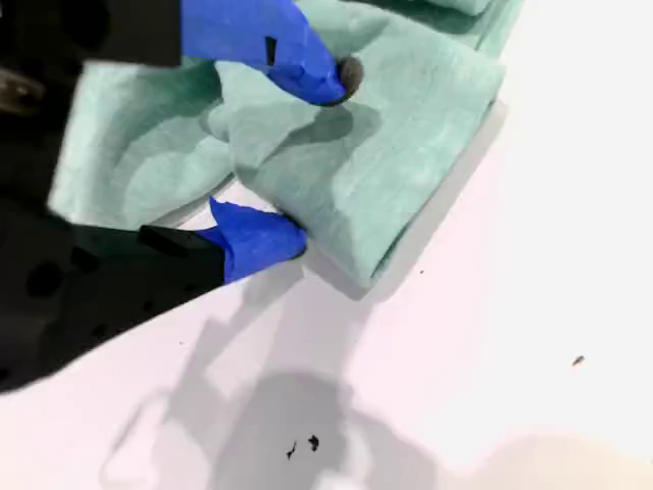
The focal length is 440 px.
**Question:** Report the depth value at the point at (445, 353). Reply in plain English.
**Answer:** 12.8 centimetres from the camera.

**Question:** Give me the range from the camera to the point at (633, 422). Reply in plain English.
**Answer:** About 10.5 centimetres.

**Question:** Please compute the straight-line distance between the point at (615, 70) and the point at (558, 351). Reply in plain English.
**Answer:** My estimate is 9.6 centimetres.

